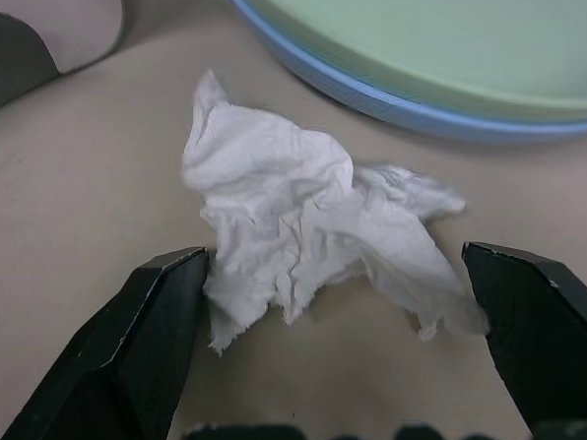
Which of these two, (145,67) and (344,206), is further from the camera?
(145,67)

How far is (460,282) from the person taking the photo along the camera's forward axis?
91 mm

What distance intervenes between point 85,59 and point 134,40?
0.66 inches

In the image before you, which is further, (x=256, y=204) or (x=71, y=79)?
(x=71, y=79)

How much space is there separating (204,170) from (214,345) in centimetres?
4.2

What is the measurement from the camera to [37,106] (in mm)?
112

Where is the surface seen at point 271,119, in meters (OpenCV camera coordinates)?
(-0.006, -0.026, 0.099)

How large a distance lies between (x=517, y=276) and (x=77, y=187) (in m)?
0.111

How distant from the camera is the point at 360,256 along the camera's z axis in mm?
92

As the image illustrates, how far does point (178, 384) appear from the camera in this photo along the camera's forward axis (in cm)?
8.0

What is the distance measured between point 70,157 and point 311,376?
0.090 m

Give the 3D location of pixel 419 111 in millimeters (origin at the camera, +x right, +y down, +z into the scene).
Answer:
(34, -29, 104)

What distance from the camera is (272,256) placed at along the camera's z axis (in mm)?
93

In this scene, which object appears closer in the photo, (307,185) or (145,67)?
(307,185)

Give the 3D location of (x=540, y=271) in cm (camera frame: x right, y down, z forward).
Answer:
(4.6, 1.0, 7.3)

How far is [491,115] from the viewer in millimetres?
101

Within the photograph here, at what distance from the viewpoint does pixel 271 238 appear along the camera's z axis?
9.4cm

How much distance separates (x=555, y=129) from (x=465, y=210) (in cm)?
3.2

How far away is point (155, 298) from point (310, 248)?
0.125ft

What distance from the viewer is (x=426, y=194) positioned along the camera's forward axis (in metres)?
0.101

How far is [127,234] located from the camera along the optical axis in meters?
0.105
